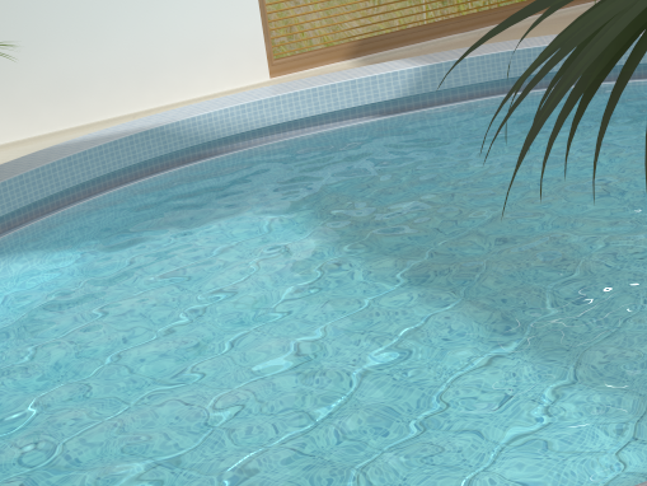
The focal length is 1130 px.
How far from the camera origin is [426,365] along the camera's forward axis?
14.8 feet

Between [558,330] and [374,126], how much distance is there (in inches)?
143

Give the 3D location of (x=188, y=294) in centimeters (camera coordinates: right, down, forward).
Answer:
(-66, 25, 552)

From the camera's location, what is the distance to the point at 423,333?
4780 millimetres

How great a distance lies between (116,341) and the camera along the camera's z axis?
5094mm

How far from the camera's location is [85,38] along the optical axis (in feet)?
26.1

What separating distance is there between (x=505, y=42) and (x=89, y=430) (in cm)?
525

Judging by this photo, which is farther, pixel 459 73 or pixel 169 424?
pixel 459 73

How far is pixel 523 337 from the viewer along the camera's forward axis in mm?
4637

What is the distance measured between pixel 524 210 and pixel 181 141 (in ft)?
8.67

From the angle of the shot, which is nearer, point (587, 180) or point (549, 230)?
point (549, 230)

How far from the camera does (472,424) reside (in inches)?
160

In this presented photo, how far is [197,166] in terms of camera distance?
25.3ft

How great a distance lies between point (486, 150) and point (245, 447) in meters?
3.55

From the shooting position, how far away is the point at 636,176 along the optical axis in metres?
6.30

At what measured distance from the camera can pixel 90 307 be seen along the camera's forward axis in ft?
18.1

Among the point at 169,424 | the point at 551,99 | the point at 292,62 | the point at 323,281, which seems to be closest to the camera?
the point at 551,99

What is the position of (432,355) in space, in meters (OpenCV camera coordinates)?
(0.43, 0.44, 4.58)

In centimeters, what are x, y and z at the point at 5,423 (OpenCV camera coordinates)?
(-127, 72, 448)

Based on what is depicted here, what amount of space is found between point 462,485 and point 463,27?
253 inches

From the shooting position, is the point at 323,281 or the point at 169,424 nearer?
the point at 169,424

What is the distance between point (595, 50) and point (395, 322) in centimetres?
390

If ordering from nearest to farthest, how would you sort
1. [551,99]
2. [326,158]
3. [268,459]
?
[551,99] < [268,459] < [326,158]
